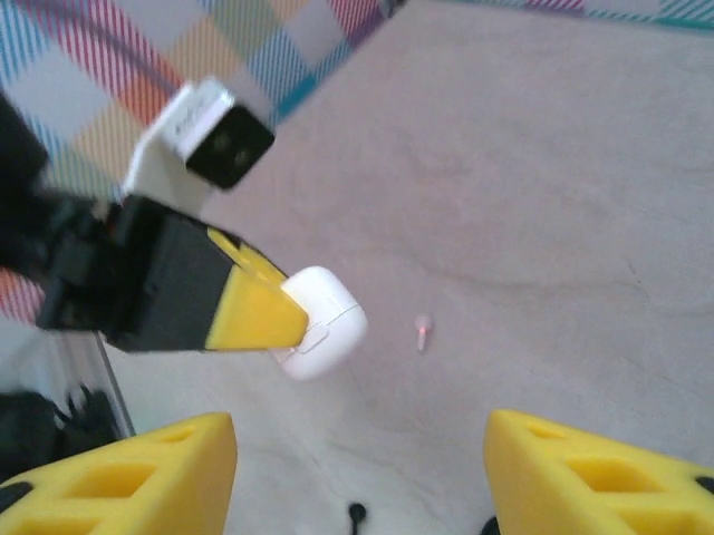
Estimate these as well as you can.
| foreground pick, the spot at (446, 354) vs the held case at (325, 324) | the held case at (325, 324) |
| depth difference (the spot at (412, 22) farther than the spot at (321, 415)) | 259 millimeters |
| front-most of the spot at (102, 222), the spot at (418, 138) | the spot at (102, 222) |
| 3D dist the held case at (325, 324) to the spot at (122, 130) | 580 millimeters |
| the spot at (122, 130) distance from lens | 618 millimeters |
